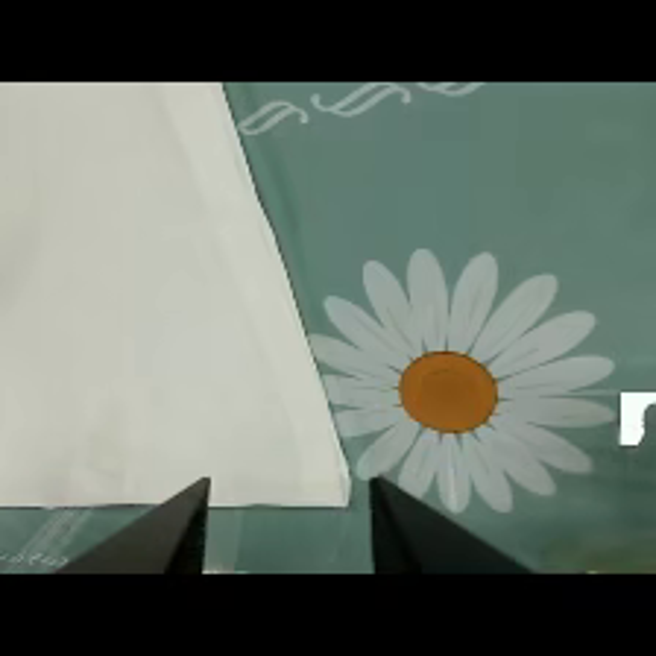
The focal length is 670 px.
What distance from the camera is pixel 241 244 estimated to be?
0.884 ft

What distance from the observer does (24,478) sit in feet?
1.288

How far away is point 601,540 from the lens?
0.289 m

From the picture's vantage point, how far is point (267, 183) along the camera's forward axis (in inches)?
10.03

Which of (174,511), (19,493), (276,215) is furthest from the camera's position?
(19,493)

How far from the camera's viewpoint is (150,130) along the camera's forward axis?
0.258m

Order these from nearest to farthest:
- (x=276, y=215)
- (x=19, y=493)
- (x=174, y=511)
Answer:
(x=174, y=511)
(x=276, y=215)
(x=19, y=493)

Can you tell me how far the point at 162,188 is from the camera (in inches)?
10.63

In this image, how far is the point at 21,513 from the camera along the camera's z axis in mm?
408

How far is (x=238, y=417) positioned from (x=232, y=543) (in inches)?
3.31

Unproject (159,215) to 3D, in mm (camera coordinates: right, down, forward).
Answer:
(-52, -62, 277)

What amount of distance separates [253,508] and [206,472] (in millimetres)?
30

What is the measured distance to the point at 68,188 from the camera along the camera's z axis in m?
0.284

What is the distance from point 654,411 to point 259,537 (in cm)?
19.5

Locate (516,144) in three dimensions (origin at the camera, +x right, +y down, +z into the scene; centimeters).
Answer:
(7.7, -7.3, 22.2)

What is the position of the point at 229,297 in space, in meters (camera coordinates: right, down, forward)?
(-0.023, -0.029, 0.283)

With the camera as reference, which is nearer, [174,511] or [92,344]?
[174,511]

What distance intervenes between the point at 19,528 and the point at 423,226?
314 mm

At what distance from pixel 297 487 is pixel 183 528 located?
17.4 cm

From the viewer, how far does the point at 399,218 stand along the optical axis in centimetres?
24.6

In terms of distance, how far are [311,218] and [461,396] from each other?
0.095m

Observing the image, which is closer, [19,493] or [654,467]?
[654,467]
